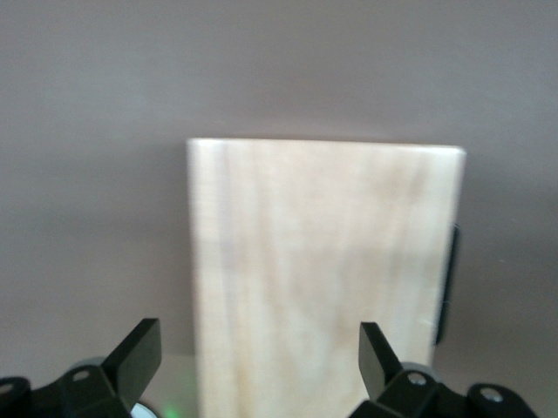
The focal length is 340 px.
Prompt: Is the point at (133, 286) more distant from the camera than 60 inches?
Response: No.

Prompt: In three-dimensional space, how far apart are the point at (133, 286) and the point at (196, 128), in inches?
Response: 12.2

Prompt: In three-dimensional space, how far apart are the point at (229, 300) and the point at (306, 345), in inches?
Response: 3.9

Prompt: how far is the point at (247, 259) from the point at (544, 385) in real life
(Unit: inches)
Response: 24.3

Prompt: Pick the farther one: the point at (196, 128) or the point at (247, 259).
Response: point at (196, 128)

